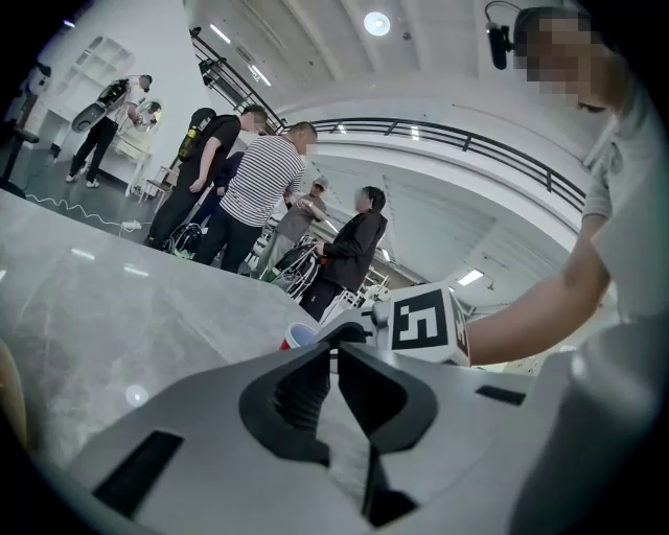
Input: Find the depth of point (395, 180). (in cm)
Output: 225.7 cm.
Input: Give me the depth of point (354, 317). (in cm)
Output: 20.8 cm.
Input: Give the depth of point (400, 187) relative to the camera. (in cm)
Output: 234.4 cm.
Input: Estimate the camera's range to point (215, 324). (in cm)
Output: 23.7 cm.
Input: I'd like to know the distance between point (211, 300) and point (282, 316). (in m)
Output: 0.206 m.
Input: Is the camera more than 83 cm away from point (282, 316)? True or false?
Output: False.
